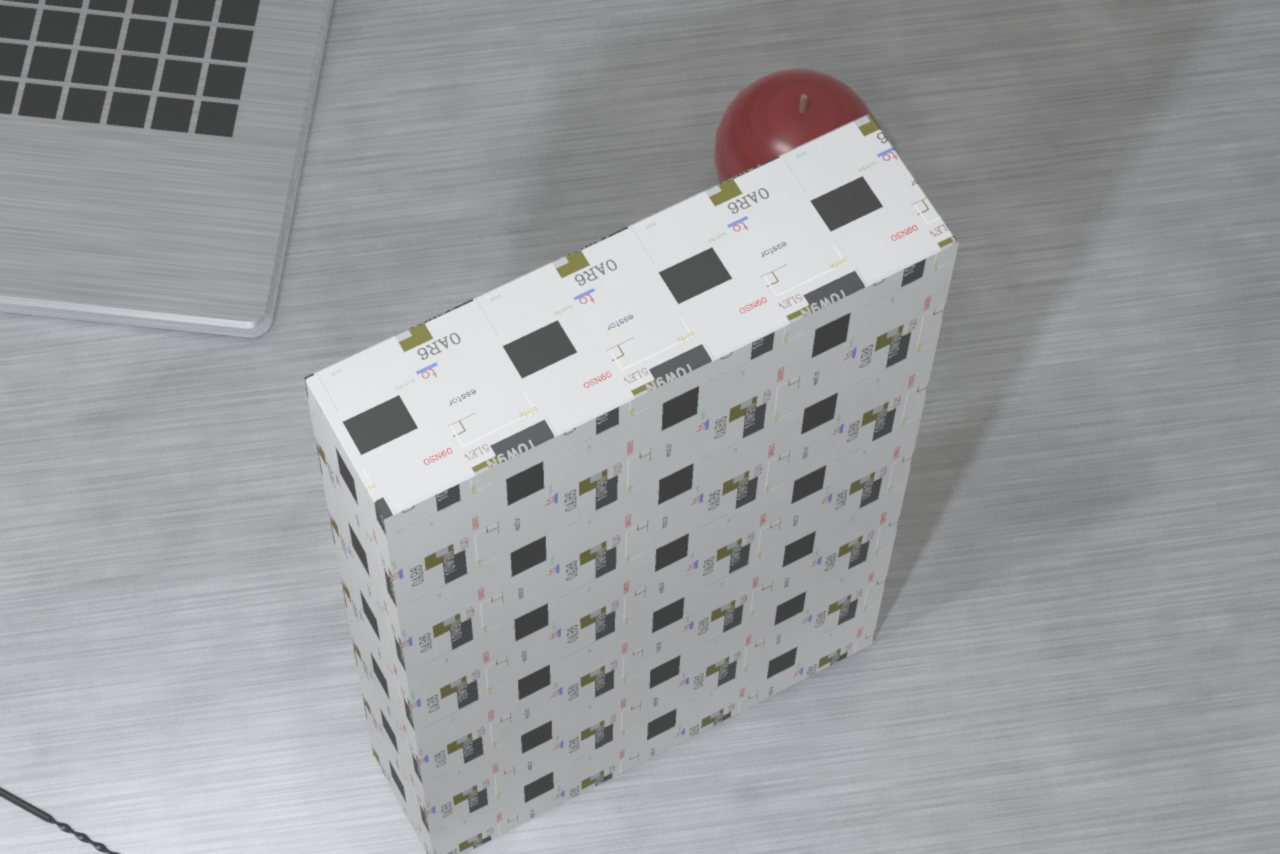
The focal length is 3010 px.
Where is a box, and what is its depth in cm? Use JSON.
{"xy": [632, 483], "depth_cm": 93.4}
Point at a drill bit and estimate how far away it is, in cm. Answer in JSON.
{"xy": [51, 820], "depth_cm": 115.0}
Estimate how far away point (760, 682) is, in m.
1.158
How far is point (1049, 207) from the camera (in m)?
1.282
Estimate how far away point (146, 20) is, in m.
1.302
